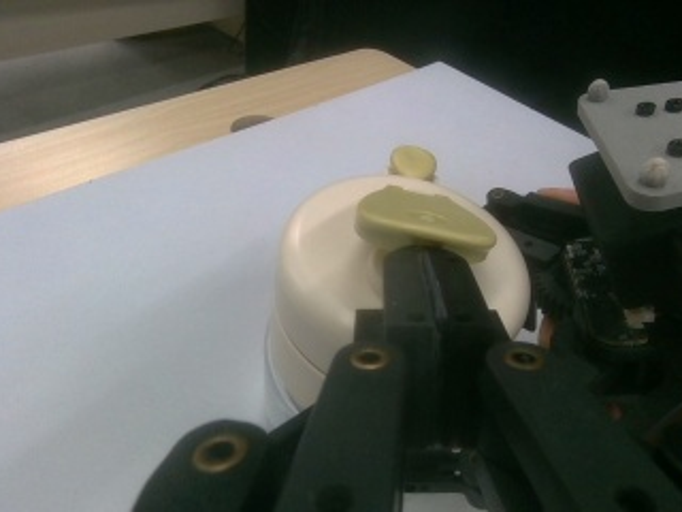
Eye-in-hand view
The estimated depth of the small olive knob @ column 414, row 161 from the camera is 17.9 cm.
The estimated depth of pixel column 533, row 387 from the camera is 6.3 cm.
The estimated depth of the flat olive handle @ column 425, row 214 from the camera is 10.6 cm.
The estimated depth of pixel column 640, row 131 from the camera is 10.5 cm.
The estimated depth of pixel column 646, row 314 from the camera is 11.9 cm.
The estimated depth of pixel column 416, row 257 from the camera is 9.8 cm.
